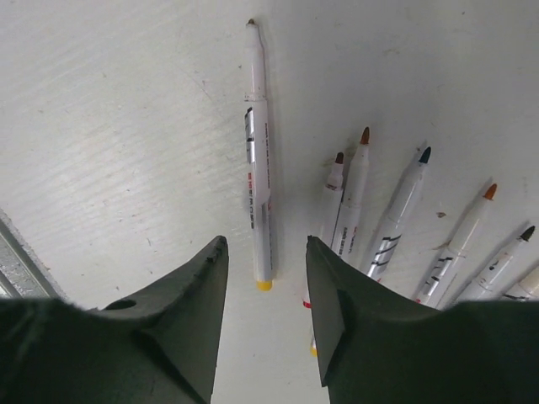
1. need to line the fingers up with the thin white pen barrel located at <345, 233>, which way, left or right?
That's right.
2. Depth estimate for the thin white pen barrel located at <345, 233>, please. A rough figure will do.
Estimated at 16 centimeters.
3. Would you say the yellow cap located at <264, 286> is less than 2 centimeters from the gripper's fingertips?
No
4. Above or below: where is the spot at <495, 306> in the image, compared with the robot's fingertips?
The spot at <495, 306> appears below the robot's fingertips in the image.
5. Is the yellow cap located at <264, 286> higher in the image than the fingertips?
No.
